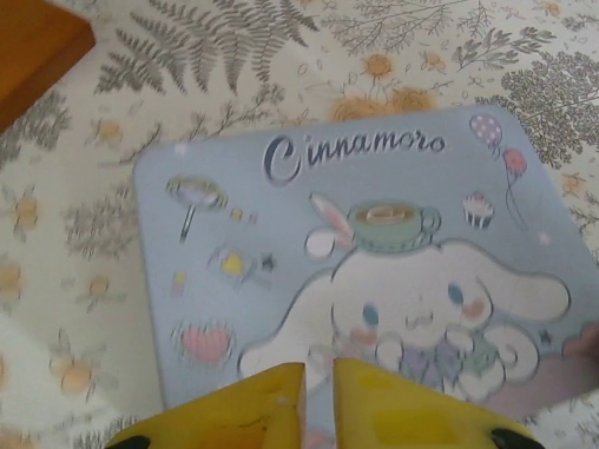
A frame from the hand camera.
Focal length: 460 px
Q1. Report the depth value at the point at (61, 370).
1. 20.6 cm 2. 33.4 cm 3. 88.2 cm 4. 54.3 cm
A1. 1

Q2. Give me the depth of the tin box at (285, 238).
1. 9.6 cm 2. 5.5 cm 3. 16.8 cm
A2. 3

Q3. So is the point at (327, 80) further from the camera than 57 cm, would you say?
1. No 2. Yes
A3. 1

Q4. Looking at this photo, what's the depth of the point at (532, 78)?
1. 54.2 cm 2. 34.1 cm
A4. 2

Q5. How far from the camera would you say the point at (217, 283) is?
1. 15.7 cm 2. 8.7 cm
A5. 1

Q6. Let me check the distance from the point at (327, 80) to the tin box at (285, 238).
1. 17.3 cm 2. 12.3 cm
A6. 1

